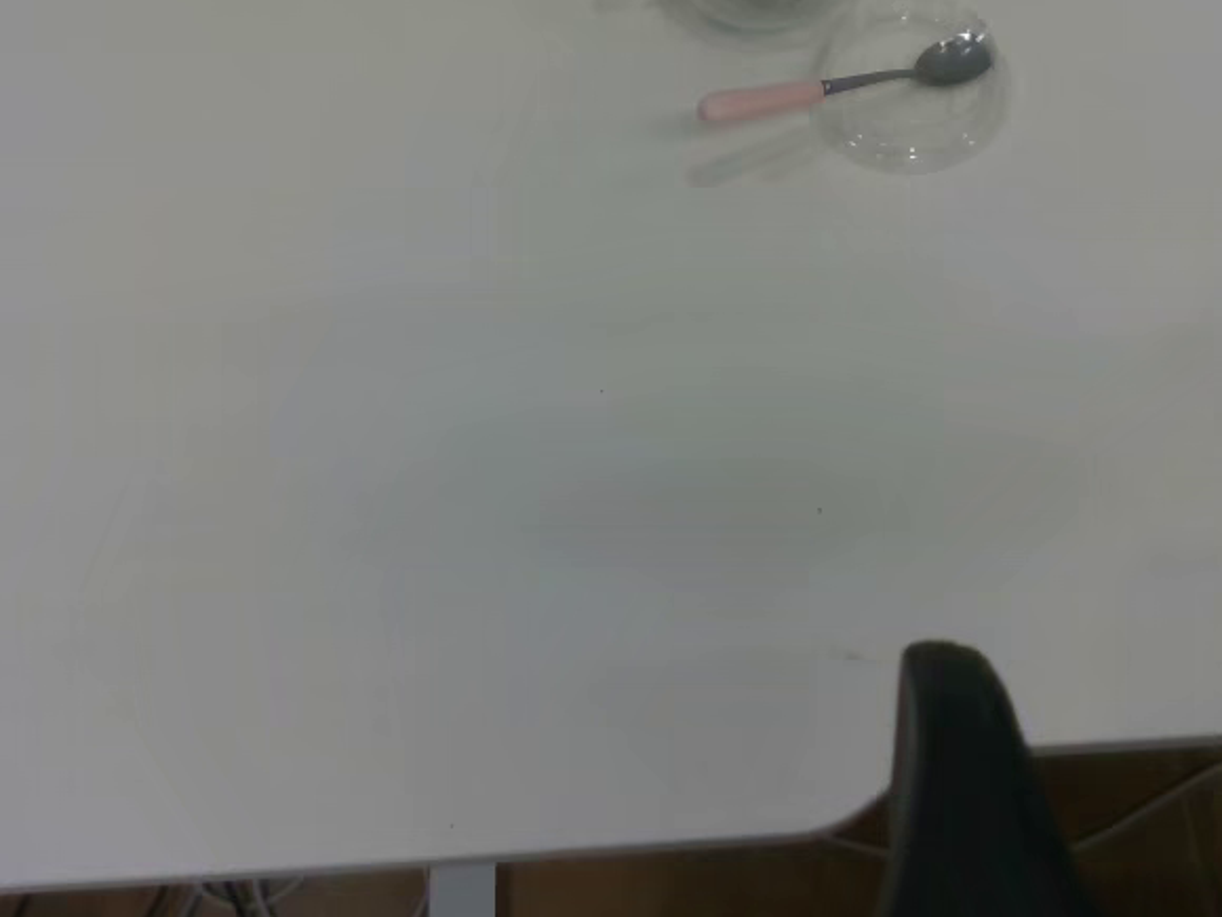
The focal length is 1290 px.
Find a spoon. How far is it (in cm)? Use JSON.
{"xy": [957, 60], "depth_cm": 58.5}
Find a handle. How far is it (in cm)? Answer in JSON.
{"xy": [732, 106], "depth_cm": 57.7}
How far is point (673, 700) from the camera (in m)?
0.473
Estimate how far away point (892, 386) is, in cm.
52.3
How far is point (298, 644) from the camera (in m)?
0.487
